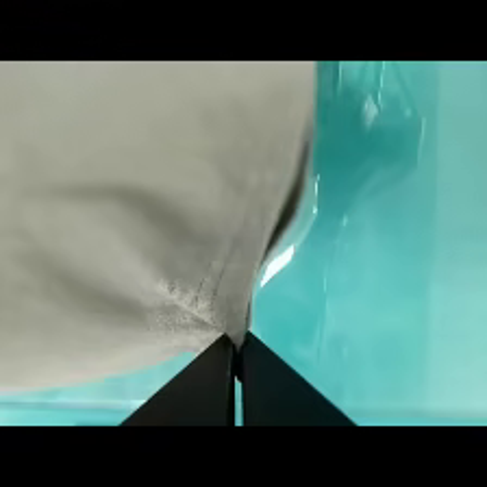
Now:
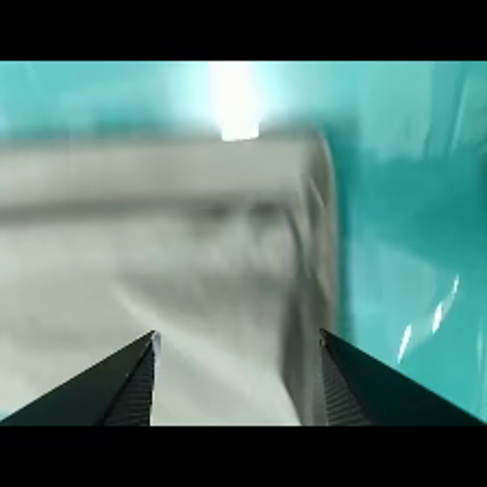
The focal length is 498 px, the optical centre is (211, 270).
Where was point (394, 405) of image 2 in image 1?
on the gripper
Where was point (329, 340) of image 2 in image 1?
on the gripper
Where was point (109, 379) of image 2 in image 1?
on the gripper
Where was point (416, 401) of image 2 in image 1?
on the gripper
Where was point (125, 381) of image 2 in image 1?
on the gripper
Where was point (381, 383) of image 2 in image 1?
on the gripper
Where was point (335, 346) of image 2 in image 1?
on the gripper
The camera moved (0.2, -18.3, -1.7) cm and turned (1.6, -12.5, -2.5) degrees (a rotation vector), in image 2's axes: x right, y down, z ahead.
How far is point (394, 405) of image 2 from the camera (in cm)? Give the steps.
In image 1: it moves with the camera, so can't triangulate
Estimated depth ≈ 11.1 cm
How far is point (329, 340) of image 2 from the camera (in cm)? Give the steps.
In image 1: it moves with the camera, so can't triangulate
Estimated depth ≈ 15.5 cm
